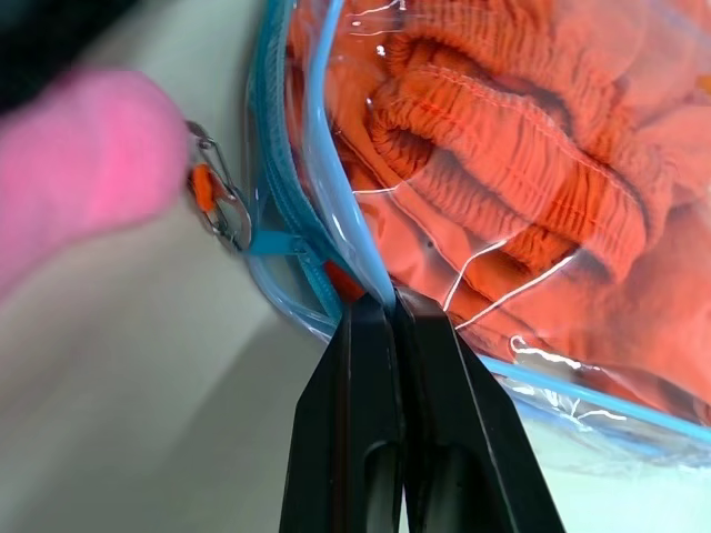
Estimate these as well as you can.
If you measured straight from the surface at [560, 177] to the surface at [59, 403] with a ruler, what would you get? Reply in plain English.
Roughly 13.5 cm.

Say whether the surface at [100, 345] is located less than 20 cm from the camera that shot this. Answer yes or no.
Yes

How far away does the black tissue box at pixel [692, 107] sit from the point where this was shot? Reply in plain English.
I don't see any black tissue box in this image.

